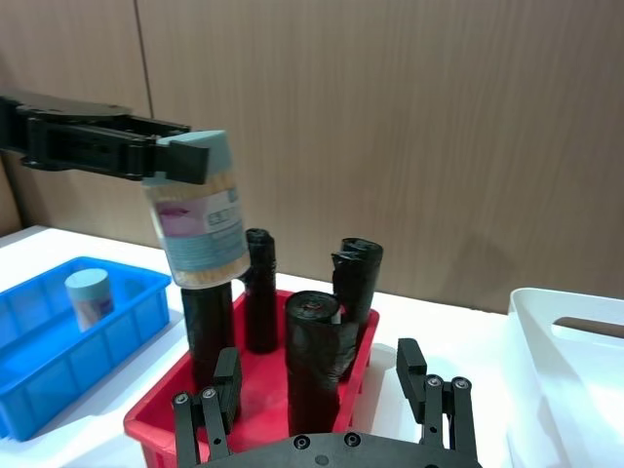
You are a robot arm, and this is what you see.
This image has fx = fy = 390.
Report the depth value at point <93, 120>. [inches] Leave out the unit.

7.2

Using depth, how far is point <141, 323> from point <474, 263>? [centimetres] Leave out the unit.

47.5

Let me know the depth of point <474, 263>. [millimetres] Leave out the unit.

570

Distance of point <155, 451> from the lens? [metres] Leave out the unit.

0.313

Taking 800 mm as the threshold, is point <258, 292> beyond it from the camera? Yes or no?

no

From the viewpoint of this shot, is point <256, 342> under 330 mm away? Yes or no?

no

